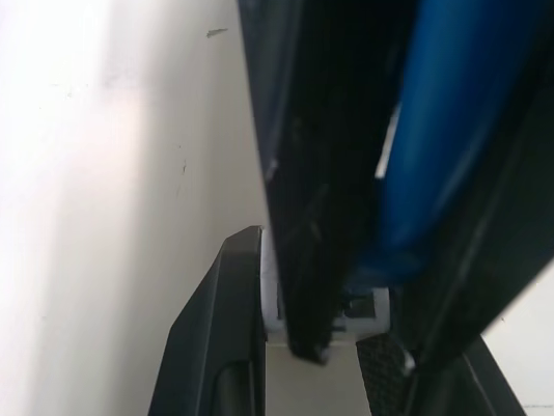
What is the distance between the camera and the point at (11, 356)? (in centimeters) Around 9.7 centimeters.
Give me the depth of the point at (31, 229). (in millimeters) Looks like 107 millimeters.
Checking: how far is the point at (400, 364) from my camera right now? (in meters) 0.065 meters, roughly.
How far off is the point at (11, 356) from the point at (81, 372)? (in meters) My estimate is 0.018 meters.
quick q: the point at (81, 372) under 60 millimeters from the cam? Nope
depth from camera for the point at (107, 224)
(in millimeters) Roughly 107 millimeters from the viewpoint.
